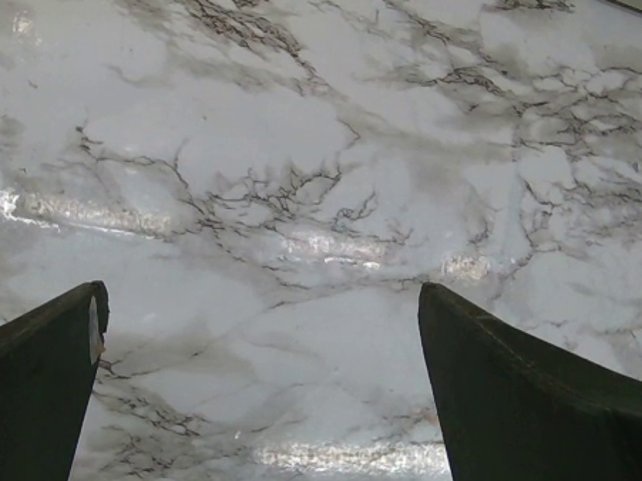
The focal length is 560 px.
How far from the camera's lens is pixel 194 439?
0.291 metres

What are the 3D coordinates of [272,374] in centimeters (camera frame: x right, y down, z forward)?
(-2.7, 7.4, 30.8)

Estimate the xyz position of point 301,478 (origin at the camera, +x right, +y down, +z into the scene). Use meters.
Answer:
(-0.011, 0.131, 0.308)

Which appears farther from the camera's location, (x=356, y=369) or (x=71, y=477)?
(x=356, y=369)

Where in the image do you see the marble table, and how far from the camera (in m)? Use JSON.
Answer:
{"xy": [252, 96], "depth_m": 0.319}

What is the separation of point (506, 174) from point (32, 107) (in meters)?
0.286

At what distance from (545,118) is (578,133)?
0.027 m

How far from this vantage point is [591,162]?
1.281ft

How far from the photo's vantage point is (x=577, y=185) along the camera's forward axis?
38.5 centimetres

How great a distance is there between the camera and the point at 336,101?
33.5 cm

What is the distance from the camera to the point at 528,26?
0.385 metres

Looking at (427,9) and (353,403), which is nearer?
(353,403)

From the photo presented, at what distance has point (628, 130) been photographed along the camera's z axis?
40.3 cm

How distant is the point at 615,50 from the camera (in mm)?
407

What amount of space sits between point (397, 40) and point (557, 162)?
0.135 metres

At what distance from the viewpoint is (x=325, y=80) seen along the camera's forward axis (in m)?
0.334

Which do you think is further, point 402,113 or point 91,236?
point 402,113

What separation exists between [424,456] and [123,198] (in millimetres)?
226
